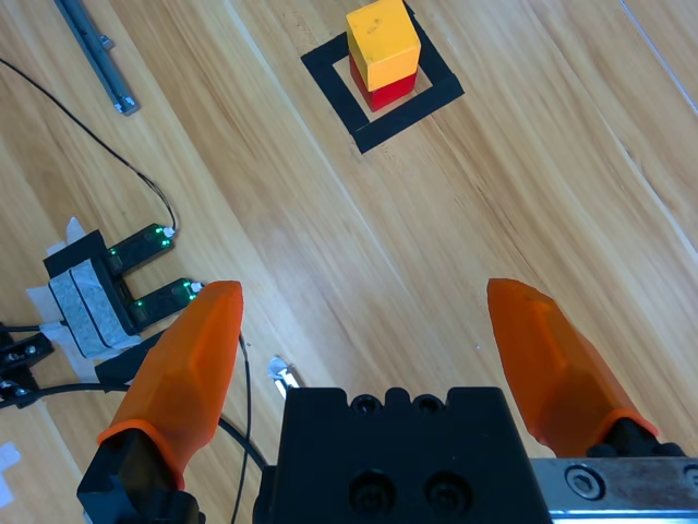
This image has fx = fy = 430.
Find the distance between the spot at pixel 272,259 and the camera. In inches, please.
About 14.2 inches from the camera.
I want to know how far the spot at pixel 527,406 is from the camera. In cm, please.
About 11.7 centimeters from the camera.
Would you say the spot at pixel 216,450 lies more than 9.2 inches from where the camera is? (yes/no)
Yes
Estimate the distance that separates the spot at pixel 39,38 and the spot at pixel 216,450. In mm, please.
They're about 393 millimeters apart.
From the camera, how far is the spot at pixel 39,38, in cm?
Its depth is about 37.7 centimeters.
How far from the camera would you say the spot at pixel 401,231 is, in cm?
It's about 35.8 centimeters away.
